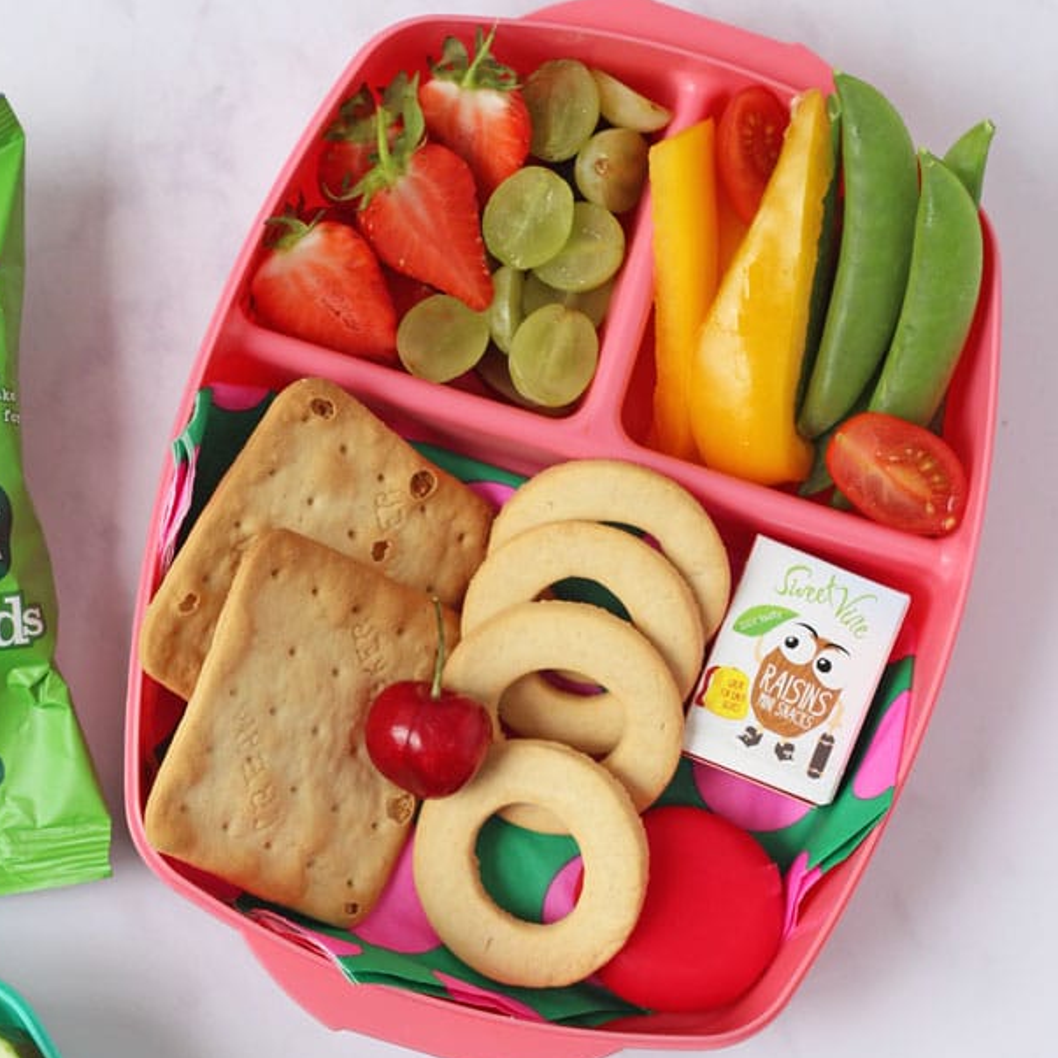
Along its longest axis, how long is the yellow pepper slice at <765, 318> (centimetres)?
7.9
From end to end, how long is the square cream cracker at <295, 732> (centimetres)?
7.3
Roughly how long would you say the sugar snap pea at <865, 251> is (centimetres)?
6.7
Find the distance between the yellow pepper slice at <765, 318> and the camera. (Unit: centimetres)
49.6
